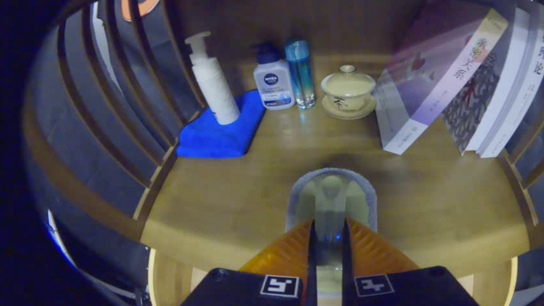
(1) Depth of the blue cap located at [267, 55] from the viewer? Give it in mm.
Solution: 282
(2) As seen in the photo, which lies farther from the camera: the wooden countertop located at [219, 205] or the white pump bottle located at [212, 80]?
Solution: white pump bottle
(3) Between the spot at [381, 214] and the spot at [212, 75], which is nearer the lens?
Solution: spot at [381, 214]
(4) how far away is the saucer located at [349, 115] from the camera in this shot
Give it in mm.
Solution: 288
(5) ok so the spot at [190, 106] and the blue cloth located at [219, 134], which one is further away from the camera in this shot
Solution: spot at [190, 106]
(6) Depth of the spot at [286, 24] from the viewer? Give it in mm.
Solution: 261
